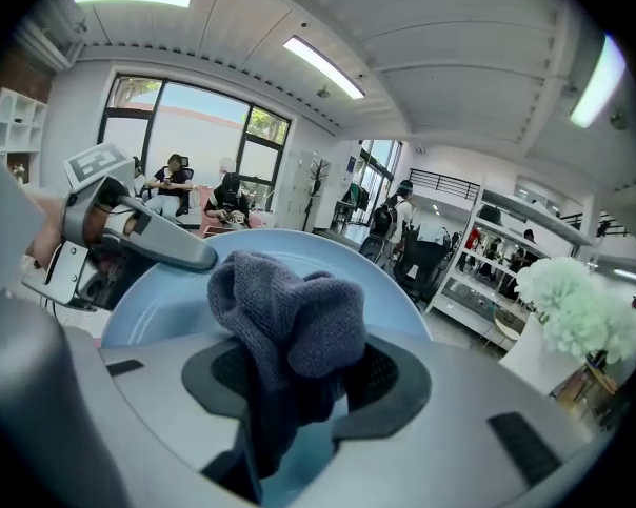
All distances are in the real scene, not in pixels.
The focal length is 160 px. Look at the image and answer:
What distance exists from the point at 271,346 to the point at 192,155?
3294mm

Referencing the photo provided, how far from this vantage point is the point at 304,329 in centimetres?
7.2

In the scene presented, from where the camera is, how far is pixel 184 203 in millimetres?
1901

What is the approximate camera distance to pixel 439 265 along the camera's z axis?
161.4 centimetres

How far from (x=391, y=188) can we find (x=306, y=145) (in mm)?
3643

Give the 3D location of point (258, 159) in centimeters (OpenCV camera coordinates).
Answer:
(-118.9, -190.9, 276.4)

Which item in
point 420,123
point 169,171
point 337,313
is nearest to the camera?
point 337,313

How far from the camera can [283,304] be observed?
70mm

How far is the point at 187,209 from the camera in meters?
1.987

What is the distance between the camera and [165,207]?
5.358 feet

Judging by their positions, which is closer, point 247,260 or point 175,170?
point 247,260

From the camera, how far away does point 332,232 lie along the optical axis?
373.4 centimetres

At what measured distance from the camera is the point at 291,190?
2821 millimetres

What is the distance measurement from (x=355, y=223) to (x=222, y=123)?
4264mm

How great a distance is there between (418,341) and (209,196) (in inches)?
80.55

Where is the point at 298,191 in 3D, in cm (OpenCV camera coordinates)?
(-36.9, -119.5, 290.2)

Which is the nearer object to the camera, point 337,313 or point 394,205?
point 337,313

